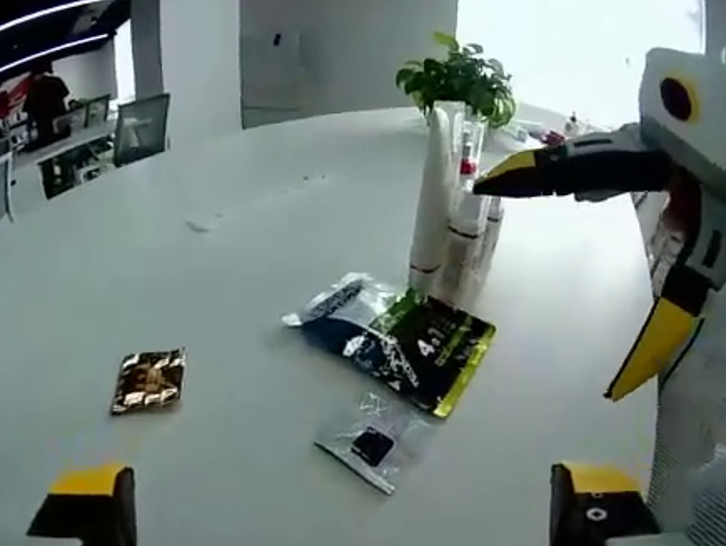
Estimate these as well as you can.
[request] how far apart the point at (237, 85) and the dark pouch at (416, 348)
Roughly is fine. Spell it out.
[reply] Three hundred eleven centimetres.
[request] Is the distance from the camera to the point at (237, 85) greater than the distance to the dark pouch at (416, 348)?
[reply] Yes.
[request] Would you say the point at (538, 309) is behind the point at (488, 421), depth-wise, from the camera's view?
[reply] Yes.
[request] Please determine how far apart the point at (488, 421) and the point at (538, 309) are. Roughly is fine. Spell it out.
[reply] Sixteen centimetres.
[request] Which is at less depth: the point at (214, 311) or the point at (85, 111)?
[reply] The point at (214, 311).
